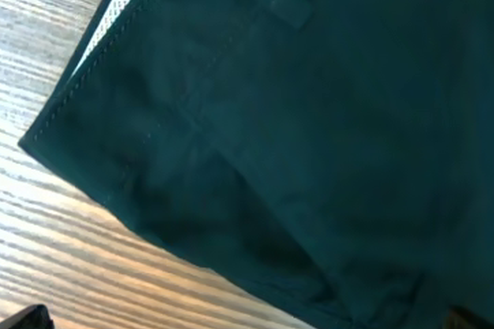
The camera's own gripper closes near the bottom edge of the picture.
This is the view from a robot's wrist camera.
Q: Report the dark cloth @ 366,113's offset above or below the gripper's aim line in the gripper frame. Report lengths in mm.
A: 10 millimetres up
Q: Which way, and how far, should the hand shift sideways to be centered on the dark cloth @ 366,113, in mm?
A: 51 millimetres to the right
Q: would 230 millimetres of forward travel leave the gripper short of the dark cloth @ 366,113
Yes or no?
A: no
